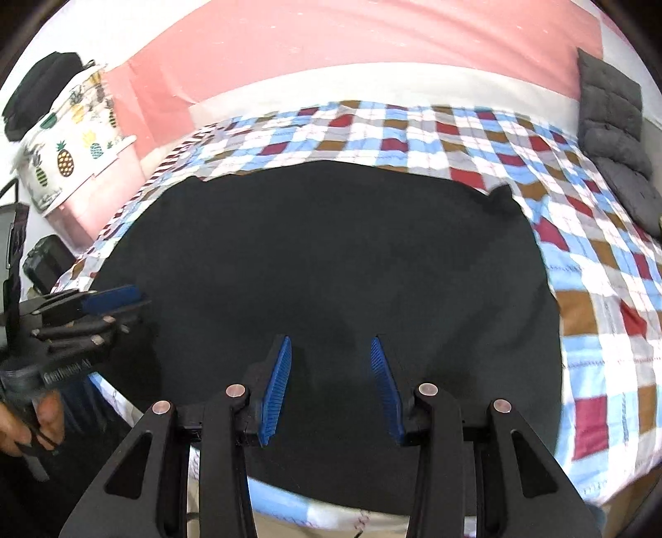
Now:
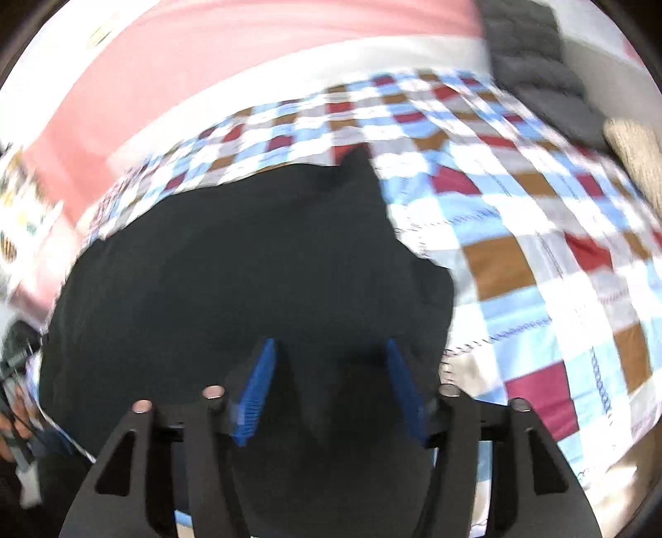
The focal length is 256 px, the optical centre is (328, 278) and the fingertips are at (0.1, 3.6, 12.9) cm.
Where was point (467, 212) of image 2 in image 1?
[560, 264]
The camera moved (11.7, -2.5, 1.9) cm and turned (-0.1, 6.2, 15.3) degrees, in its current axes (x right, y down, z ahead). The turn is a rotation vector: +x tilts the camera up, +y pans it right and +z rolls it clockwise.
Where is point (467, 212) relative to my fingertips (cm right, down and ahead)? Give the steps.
Same point in image 1: (560, 264)
Lens distortion: too large to triangulate
Estimated depth ≈ 26.1 cm
Right of the camera ≈ 16.3 cm
Down from the camera ≈ -7.6 cm
From the fingertips = (right, down, depth) − fingertips = (16.3, -7.6, 26.1) − (0.1, 3.6, 12.9) = (16.2, -11.2, 13.2) cm
If I closed now, would that point be between the fingertips? no
